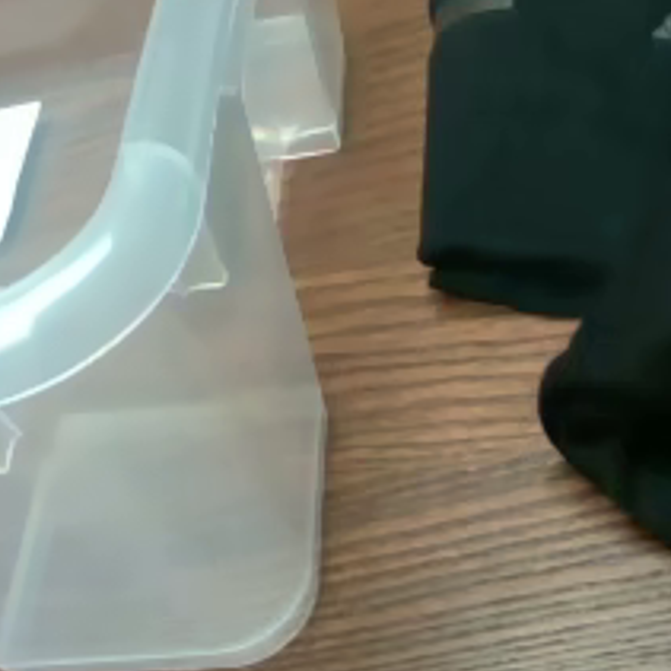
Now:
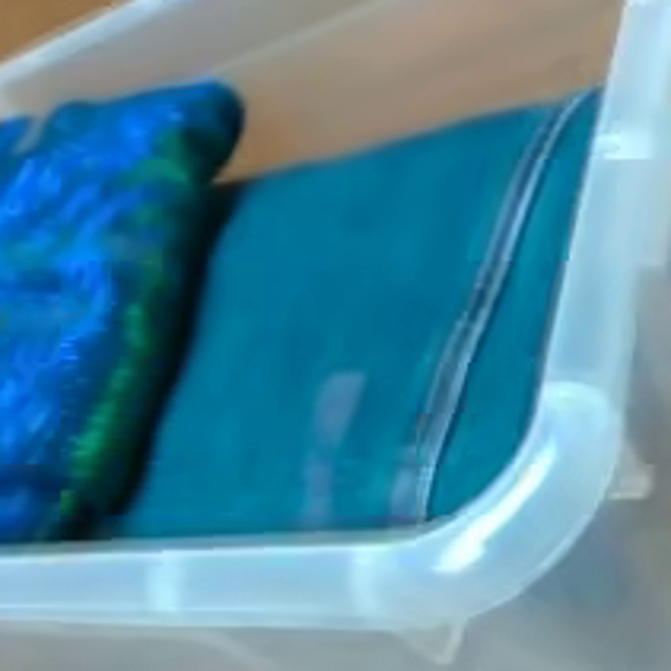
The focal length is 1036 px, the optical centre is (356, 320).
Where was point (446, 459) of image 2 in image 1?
out of view
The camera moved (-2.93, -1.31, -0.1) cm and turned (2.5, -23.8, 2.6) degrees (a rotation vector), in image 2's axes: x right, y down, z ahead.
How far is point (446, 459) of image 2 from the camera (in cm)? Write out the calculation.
Match in image 1: out of view, so can't triangulate
Estimated depth ≈ 25.8 cm
